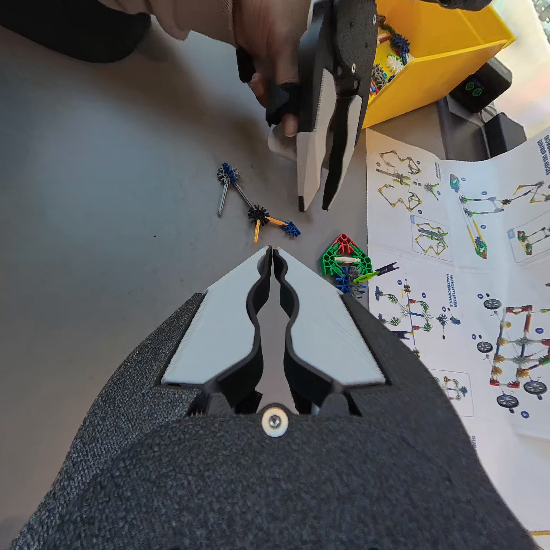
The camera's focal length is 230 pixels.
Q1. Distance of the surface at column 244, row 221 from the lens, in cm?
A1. Approx. 23.5 cm

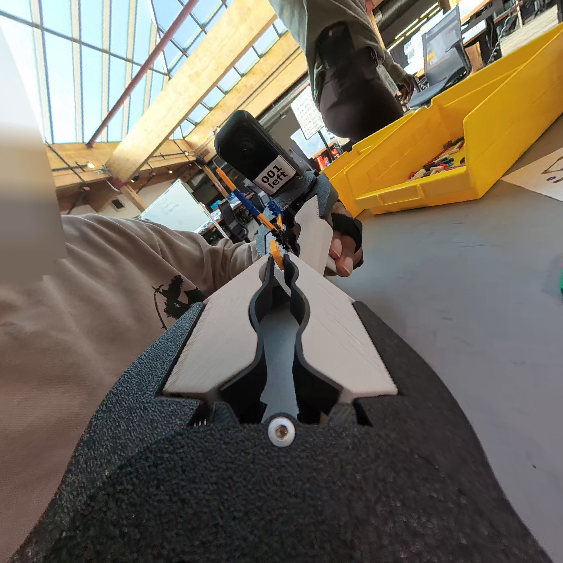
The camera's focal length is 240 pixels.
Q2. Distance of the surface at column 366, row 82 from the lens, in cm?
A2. Approx. 65.2 cm

